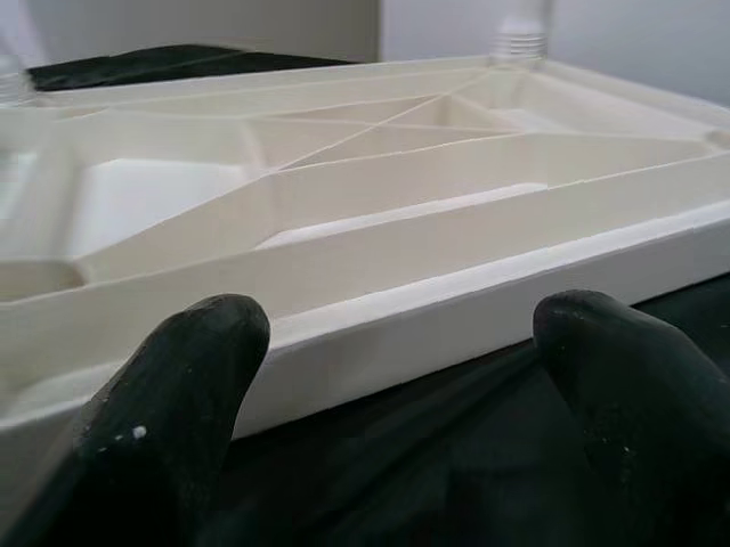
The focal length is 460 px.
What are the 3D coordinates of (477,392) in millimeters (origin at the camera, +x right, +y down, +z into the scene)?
(38, 42, 156)

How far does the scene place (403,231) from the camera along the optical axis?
146mm

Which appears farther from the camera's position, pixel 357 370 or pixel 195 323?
pixel 357 370

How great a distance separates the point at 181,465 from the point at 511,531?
0.322ft

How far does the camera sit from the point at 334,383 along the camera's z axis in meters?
0.131

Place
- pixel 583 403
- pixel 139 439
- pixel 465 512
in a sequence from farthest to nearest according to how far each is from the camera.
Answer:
pixel 465 512 → pixel 583 403 → pixel 139 439

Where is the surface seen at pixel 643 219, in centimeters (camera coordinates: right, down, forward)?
(10.0, -1.8, 16.5)

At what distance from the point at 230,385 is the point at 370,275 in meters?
0.062

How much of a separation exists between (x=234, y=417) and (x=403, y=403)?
0.252ft

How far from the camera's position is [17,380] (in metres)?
0.102

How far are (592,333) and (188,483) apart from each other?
0.227 feet

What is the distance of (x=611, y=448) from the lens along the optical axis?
0.229 feet

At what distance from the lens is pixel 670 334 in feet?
0.238

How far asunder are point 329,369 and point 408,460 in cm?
4.1

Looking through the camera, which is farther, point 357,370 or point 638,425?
point 357,370

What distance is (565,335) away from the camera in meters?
0.087

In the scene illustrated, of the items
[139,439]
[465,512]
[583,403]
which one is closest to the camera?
[139,439]

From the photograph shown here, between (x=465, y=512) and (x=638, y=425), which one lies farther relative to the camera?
(x=465, y=512)

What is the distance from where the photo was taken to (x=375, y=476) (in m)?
0.133

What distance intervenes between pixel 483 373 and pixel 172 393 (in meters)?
0.121

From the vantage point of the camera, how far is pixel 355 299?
0.129 metres

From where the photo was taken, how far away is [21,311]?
108mm

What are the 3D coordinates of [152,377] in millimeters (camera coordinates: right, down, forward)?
(-29, 15, 63)
